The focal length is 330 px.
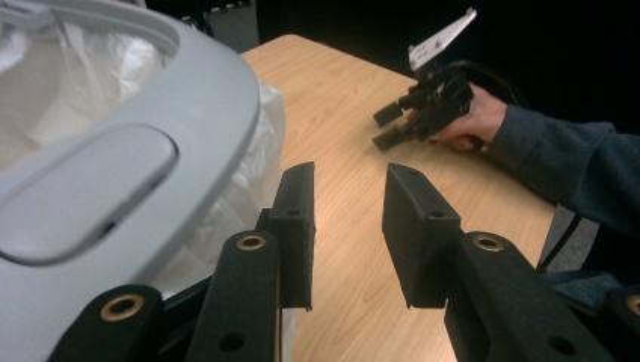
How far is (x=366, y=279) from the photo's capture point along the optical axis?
0.332 m

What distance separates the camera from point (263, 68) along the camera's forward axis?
620 mm

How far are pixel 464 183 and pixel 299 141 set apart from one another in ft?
0.765

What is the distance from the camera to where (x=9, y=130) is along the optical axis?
191mm

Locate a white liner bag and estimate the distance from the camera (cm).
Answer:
(46, 98), 19.0 cm

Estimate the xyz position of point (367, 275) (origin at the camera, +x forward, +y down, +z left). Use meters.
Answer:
(0.335, 0.096, -0.049)

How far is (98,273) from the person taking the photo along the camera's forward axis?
0.206 feet

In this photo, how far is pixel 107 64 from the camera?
0.162m

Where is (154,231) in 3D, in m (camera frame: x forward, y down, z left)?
(0.072, 0.011, 0.036)

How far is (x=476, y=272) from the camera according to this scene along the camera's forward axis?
6.2 centimetres

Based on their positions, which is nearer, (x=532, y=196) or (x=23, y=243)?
(x=23, y=243)

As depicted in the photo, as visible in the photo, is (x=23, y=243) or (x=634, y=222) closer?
(x=23, y=243)

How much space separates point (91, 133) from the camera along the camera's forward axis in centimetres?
8.5

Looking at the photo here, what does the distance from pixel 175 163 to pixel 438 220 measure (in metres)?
0.066

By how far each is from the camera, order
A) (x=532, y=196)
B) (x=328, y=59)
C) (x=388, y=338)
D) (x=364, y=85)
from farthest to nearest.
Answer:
1. (x=328, y=59)
2. (x=364, y=85)
3. (x=532, y=196)
4. (x=388, y=338)

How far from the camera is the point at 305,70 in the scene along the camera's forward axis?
24.54 inches

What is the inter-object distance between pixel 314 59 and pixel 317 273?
46.5 cm

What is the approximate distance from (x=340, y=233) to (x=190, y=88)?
286 millimetres
